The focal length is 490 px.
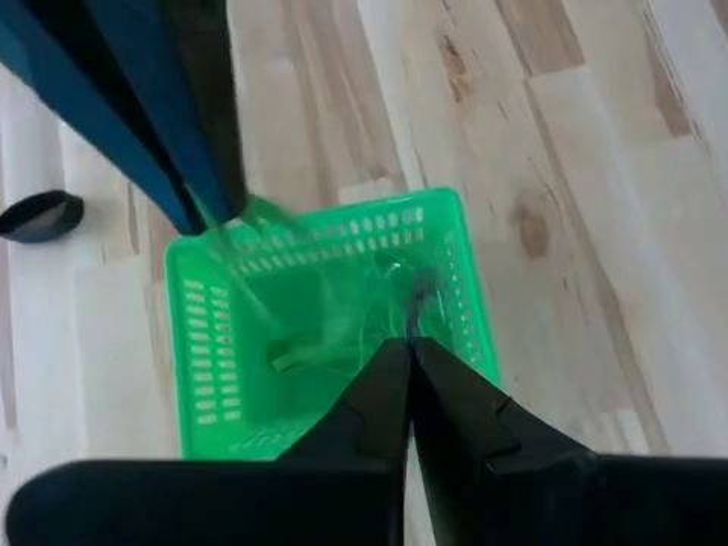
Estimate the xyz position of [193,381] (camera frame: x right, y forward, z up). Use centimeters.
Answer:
(-8.4, 24.2, -5.4)

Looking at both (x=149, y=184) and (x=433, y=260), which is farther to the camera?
(x=433, y=260)

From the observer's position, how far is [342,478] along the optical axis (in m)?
0.035

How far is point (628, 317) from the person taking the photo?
0.275 m

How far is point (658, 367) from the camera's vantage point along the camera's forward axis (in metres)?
0.268

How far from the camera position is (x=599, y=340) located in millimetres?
274

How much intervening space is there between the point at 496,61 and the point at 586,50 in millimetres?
57

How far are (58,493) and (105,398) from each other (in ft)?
0.980

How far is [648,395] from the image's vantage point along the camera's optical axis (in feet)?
0.869

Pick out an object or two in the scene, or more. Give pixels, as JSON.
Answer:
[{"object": "small black band", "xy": [35, 217]}]

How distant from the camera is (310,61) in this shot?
33.4 cm

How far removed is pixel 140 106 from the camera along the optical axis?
0.088 m

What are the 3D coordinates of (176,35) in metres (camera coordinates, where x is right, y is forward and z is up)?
(-0.032, 0.085, 0.041)

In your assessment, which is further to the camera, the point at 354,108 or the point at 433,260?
the point at 354,108

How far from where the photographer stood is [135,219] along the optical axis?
0.320 meters

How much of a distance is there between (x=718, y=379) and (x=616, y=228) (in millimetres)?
98

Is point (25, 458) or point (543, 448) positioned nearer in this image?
point (543, 448)

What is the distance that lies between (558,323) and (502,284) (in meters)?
0.038
